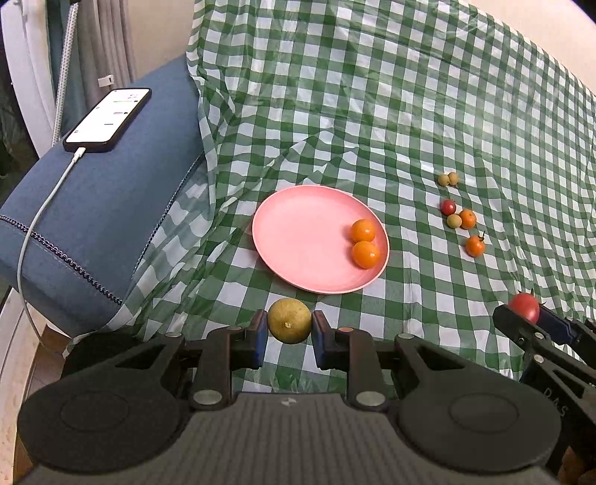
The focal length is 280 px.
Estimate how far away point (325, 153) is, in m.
0.533
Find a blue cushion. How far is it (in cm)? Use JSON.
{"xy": [102, 218], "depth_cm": 23.4}
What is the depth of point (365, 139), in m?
0.583
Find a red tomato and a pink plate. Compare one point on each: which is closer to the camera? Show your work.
Red tomato: pixel (522, 303), depth ~ 14.4 cm
Pink plate: pixel (301, 226), depth ~ 41.1 cm
Comparison: 14.4 < 41.1
Closer: red tomato
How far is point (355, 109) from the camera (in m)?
0.570
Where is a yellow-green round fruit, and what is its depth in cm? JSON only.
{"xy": [288, 315], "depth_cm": 13.2}
